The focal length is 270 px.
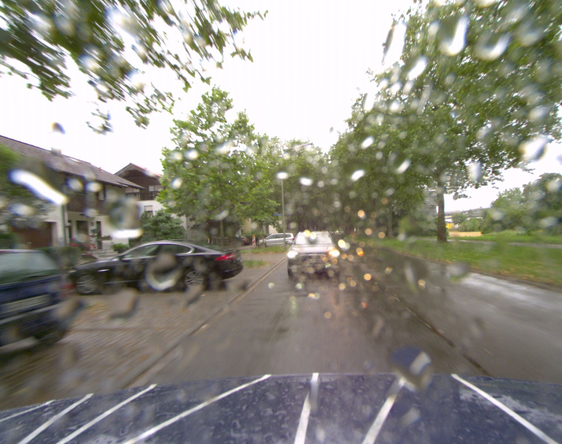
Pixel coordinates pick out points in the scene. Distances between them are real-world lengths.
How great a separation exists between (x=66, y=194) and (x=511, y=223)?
6299 centimetres

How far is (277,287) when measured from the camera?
8.50 metres

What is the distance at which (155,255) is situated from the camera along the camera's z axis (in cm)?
800

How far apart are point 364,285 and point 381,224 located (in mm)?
65877

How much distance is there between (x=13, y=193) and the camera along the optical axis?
11.5 m

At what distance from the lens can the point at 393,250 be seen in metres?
19.9

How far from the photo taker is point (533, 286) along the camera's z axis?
6.21m

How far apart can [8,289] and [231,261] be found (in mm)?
4691

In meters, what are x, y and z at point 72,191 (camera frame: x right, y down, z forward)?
(-13.60, -1.93, 20.25)

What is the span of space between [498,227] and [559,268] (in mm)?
52201

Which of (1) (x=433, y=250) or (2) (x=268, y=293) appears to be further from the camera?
(1) (x=433, y=250)

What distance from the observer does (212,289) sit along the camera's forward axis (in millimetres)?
8534

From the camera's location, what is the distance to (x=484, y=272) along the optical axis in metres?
8.42

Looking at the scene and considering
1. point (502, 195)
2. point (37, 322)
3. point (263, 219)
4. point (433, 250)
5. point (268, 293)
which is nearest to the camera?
point (37, 322)

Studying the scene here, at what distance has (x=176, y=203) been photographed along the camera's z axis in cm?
1274

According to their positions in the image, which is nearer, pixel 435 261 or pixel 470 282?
pixel 470 282

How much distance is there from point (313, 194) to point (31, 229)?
27.5 meters

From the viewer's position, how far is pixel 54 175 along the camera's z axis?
1764 centimetres

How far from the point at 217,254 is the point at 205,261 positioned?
37cm

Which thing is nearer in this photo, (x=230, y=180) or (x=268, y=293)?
(x=268, y=293)

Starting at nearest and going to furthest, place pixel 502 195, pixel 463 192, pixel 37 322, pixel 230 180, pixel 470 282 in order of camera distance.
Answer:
pixel 37 322, pixel 470 282, pixel 230 180, pixel 463 192, pixel 502 195

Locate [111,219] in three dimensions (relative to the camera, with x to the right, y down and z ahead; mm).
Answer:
(-13003, -135, 23350)

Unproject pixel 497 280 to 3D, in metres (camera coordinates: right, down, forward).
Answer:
(6.71, 1.80, 7.43)
